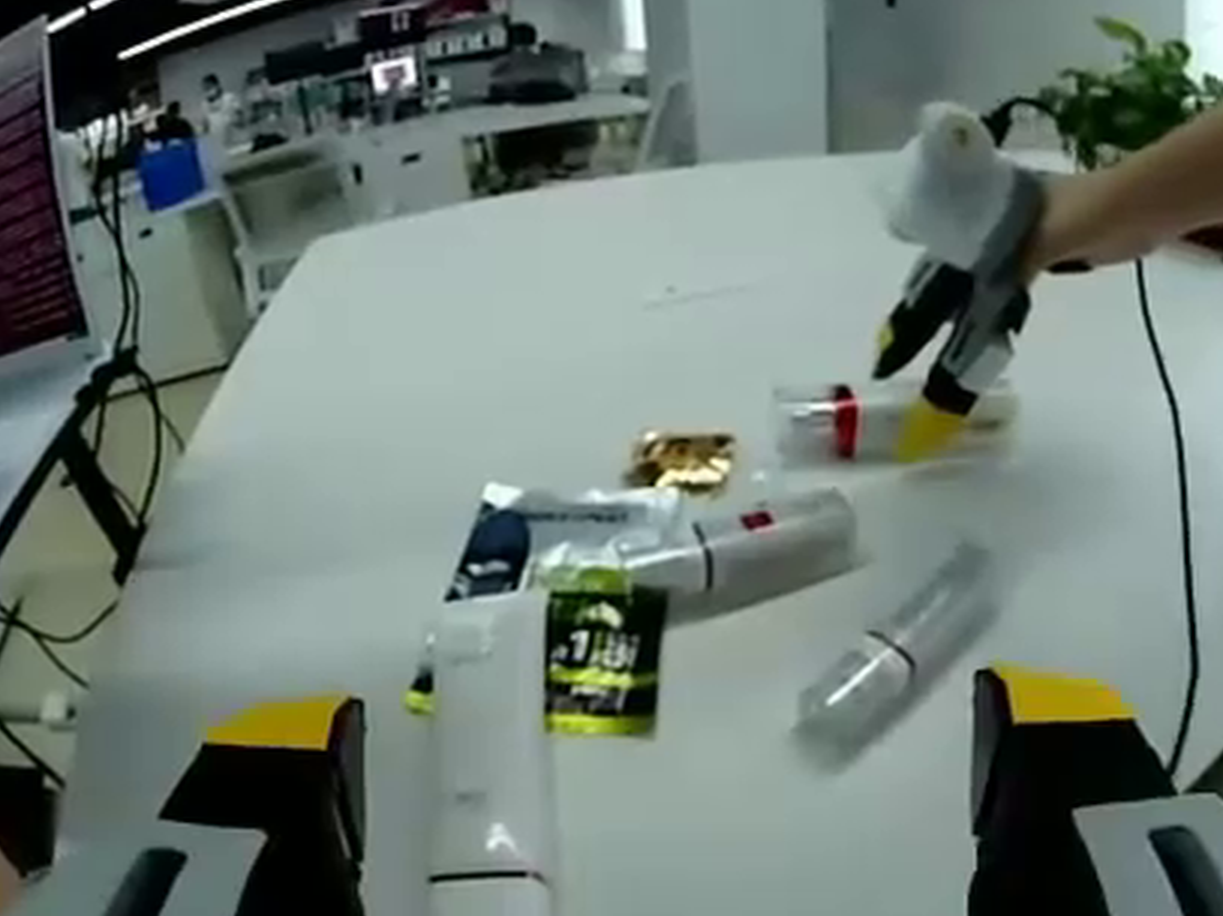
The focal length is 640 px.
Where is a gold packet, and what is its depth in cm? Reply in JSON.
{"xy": [689, 464], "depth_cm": 40.4}
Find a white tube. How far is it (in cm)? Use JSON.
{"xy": [491, 893], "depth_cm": 16.3}
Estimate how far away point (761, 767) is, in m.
0.227
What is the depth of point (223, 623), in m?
0.297
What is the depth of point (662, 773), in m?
0.229
